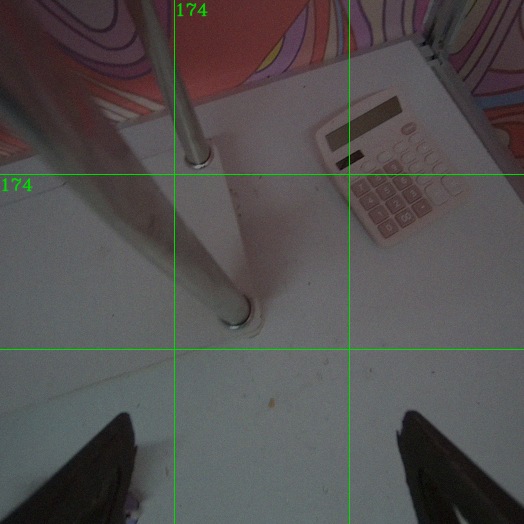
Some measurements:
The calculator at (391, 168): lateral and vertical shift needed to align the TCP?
Right: 5.6 inches; up: 1.1 inches.

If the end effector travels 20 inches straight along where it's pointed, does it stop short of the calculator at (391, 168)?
No.

